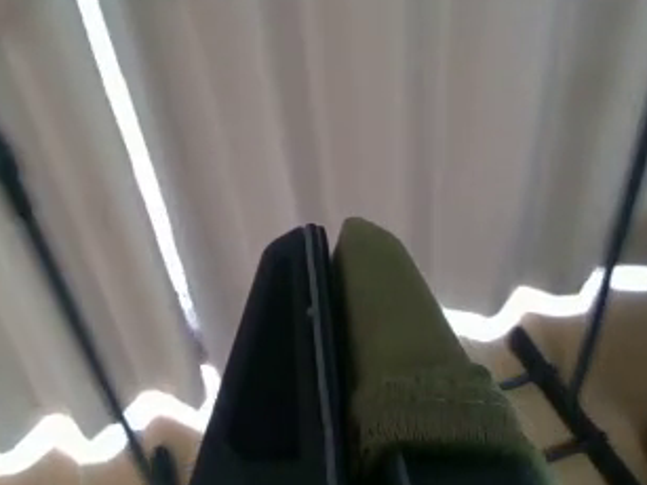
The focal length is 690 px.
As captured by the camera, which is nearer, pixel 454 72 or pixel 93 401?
pixel 454 72

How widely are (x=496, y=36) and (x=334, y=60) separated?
0.773 feet

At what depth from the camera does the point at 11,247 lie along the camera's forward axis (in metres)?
1.005

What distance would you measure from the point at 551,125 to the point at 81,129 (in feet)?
2.338

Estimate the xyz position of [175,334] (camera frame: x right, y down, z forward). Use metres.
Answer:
(-0.266, 0.164, 1.221)

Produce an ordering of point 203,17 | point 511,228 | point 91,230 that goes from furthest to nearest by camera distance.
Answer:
1. point 511,228
2. point 91,230
3. point 203,17

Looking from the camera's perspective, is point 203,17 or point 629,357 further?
point 629,357

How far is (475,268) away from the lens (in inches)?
51.89

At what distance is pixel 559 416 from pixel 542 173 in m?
0.442

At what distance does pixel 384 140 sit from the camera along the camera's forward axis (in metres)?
1.053

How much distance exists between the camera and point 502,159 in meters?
1.152

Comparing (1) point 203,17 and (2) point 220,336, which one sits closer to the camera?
(1) point 203,17

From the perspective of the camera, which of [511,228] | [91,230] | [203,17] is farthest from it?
[511,228]

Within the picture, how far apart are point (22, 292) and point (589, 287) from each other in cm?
108.5

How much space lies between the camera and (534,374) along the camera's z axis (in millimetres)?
1337

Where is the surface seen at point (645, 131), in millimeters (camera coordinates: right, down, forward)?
(391, -134, 884)

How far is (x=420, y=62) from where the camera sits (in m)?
0.988

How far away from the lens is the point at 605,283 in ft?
3.445

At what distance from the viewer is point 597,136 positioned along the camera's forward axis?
3.864 ft

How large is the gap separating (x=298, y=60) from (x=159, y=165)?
24.1 centimetres

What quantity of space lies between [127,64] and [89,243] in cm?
32.4

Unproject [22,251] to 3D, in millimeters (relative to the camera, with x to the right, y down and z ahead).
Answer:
(-451, 14, 1008)

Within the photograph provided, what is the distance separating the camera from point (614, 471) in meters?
1.182
